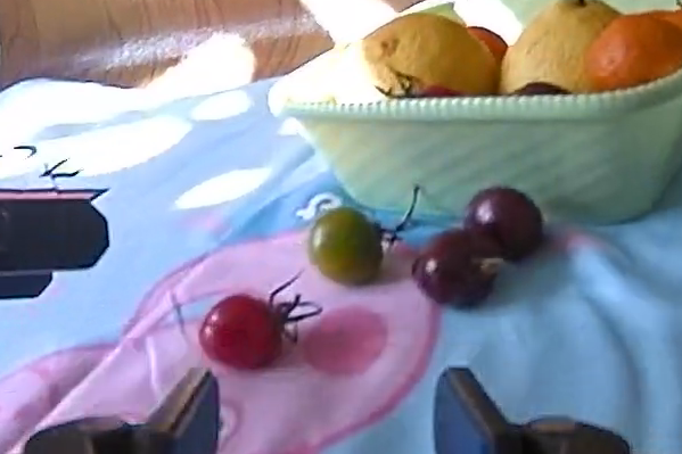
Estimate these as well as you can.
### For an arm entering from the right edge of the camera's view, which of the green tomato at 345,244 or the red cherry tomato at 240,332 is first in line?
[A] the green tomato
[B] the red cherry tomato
A

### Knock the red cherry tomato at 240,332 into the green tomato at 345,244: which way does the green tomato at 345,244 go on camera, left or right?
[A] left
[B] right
B

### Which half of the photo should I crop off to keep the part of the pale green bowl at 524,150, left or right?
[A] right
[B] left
B

